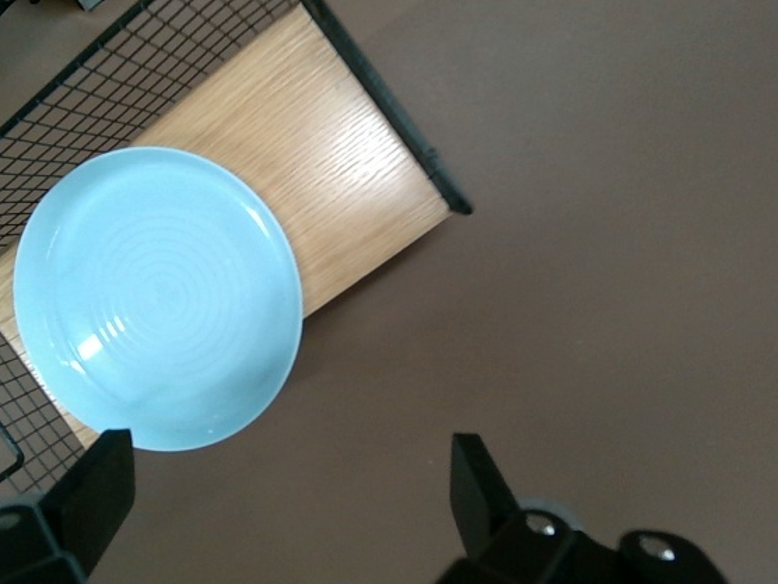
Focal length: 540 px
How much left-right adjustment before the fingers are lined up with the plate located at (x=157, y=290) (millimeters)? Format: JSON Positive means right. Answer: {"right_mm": -98}
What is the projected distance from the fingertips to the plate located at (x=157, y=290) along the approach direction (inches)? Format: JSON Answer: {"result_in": 7.1}
